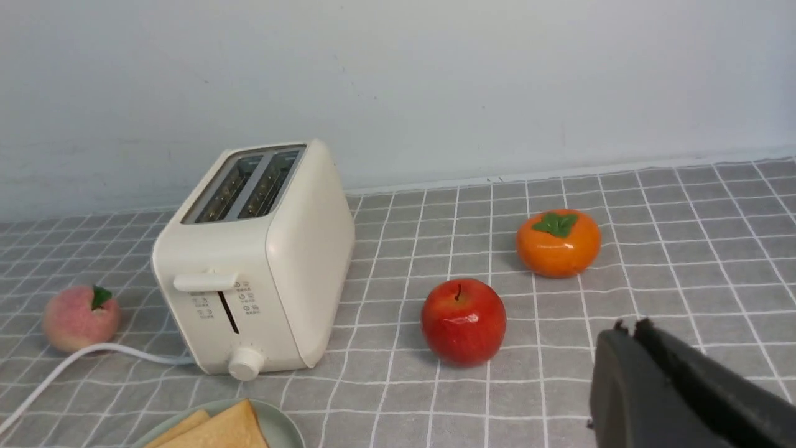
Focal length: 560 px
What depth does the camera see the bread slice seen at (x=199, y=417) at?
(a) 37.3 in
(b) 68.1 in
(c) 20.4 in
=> c
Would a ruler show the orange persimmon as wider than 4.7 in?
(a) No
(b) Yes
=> a
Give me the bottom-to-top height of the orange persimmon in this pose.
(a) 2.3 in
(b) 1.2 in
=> a
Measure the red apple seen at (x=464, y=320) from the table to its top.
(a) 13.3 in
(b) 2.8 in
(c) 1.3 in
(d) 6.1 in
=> b
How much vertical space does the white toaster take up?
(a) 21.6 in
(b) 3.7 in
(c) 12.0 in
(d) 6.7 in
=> d
